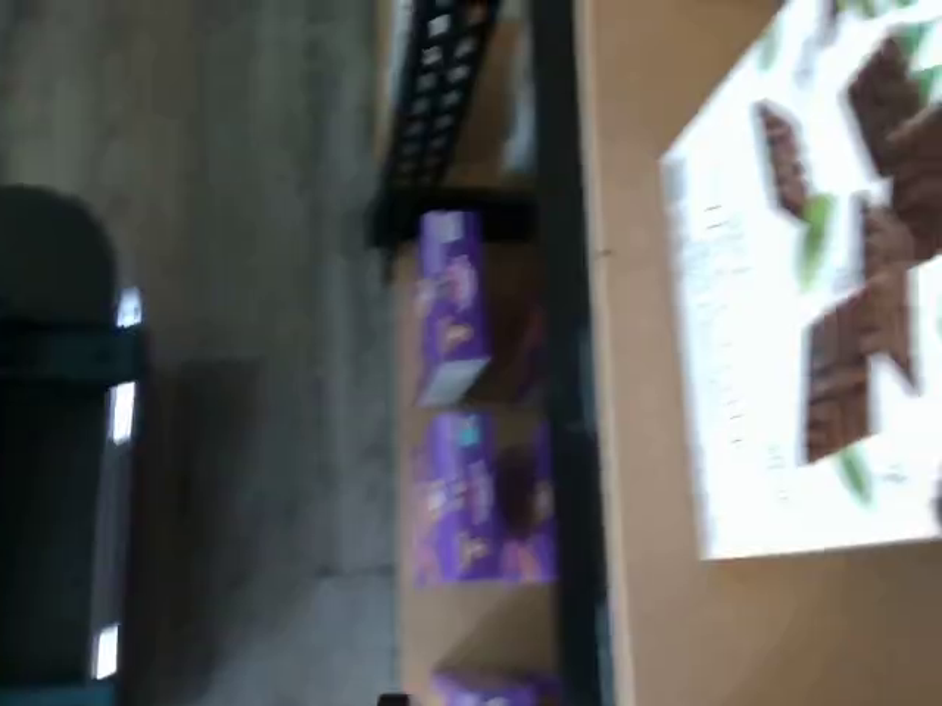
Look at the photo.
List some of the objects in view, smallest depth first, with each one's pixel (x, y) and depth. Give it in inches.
1. black plastic basket: [448, 43], 26.6 in
2. purple box: [459, 530], 28.8 in
3. purple box: [457, 344], 30.3 in
4. purple box: [529, 553], 32.6 in

